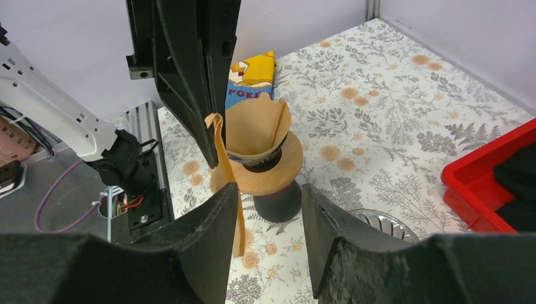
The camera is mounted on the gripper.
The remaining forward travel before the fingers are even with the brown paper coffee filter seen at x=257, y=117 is 19.7 centimetres.
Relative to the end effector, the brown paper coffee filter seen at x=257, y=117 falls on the left.
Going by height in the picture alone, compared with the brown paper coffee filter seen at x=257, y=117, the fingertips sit lower.
